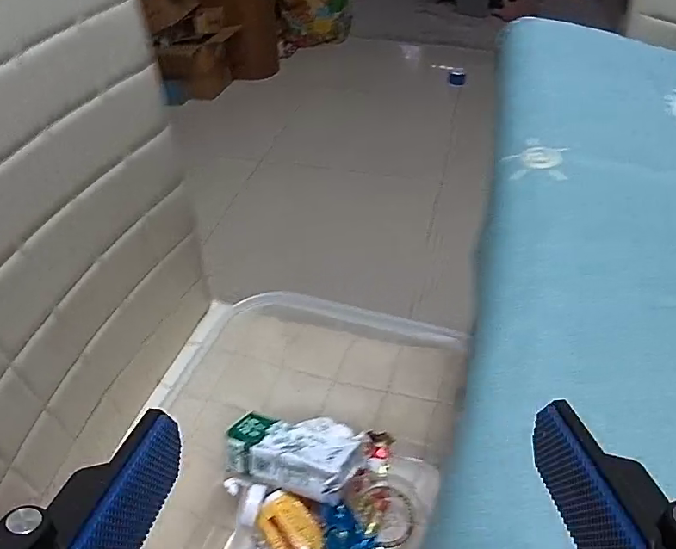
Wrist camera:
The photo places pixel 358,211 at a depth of 1.49 m.
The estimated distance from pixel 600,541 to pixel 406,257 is 1.29 m.
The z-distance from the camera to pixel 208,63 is 1.97 m.
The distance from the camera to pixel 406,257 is 1.36 m.
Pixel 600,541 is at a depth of 0.08 m.
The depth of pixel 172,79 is 2.02 m.
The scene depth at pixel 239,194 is 1.57 m.
